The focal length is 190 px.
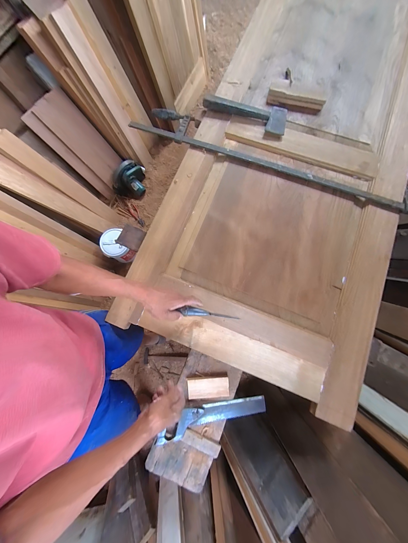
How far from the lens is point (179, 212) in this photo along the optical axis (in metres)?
0.71

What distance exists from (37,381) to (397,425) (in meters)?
0.85

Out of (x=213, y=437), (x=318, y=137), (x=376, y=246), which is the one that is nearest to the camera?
(x=213, y=437)

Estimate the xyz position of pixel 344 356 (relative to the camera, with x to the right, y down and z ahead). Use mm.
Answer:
(434, 264, 600)

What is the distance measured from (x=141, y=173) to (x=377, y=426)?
5.857 ft

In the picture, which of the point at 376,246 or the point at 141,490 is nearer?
the point at 376,246

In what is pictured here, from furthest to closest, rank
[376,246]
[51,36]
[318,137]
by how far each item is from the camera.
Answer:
[51,36], [318,137], [376,246]

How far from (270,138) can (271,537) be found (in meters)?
1.34

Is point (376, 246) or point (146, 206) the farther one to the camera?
point (146, 206)

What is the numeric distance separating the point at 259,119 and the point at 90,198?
1.04 metres

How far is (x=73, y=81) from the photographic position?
3.446 feet

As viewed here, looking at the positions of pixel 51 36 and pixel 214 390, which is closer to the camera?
pixel 214 390

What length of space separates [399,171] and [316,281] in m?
0.53

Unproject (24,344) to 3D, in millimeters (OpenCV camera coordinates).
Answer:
(-212, 86, 229)

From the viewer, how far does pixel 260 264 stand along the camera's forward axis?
0.67m

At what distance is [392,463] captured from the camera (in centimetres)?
50.0

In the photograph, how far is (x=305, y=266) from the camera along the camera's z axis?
658mm

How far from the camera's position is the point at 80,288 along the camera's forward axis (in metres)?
0.42

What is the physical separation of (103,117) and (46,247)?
4.366 feet

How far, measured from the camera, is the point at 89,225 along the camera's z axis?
1.21 metres

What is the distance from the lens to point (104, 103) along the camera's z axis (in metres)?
1.16

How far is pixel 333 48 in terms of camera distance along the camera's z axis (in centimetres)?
89.9

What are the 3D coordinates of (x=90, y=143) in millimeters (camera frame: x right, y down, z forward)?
(-767, -866, 1307)
